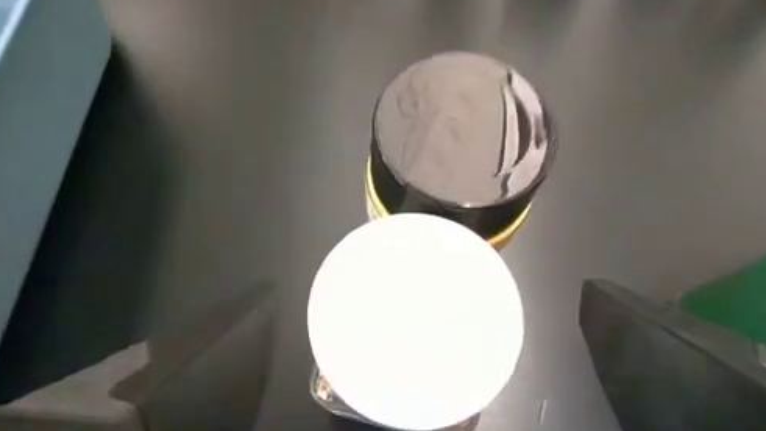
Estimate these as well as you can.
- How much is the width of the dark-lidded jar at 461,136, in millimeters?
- Roughly 42 millimeters.
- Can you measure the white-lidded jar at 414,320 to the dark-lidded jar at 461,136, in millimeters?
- Roughly 43 millimeters.
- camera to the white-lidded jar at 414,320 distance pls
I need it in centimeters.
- Roughly 10.1 centimeters.
